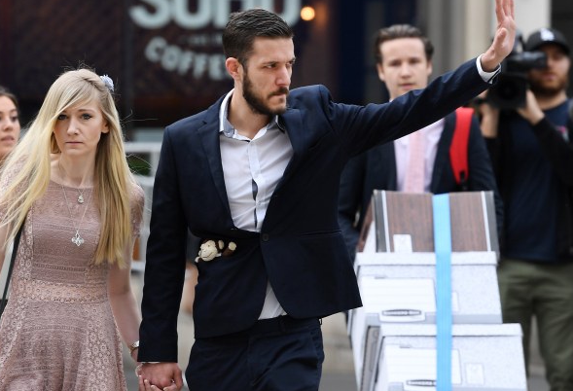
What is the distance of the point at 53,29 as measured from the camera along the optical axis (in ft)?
79.3

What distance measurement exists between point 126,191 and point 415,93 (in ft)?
3.99

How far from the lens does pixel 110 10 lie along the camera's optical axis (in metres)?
24.4

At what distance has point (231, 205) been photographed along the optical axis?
1019 cm

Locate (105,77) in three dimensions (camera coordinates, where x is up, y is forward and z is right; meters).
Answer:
(0.44, 10.80, -0.67)

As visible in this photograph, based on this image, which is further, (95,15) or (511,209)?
(95,15)

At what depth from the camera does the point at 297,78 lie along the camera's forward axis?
24.6 m

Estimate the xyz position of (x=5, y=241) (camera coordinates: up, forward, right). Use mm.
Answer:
(-165, 10313, -1002)

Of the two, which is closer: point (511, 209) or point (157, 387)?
point (157, 387)

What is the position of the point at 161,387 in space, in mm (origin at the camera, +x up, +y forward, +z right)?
(-692, 10423, -452)

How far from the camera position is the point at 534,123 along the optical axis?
1434cm

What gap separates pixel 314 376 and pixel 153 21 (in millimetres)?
14447

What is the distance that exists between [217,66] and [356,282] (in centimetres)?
1432

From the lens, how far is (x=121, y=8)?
24413 mm

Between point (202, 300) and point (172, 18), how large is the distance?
46.8 ft

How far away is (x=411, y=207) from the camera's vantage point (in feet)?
38.9

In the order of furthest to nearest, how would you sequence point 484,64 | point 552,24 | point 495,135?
point 552,24 > point 495,135 > point 484,64

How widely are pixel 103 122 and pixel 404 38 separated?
10.4 feet

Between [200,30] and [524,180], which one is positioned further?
[200,30]

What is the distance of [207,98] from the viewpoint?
24668 mm

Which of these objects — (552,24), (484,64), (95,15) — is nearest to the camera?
(484,64)

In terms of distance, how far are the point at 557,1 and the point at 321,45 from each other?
267 inches

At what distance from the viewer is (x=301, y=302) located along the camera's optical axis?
33.0 feet
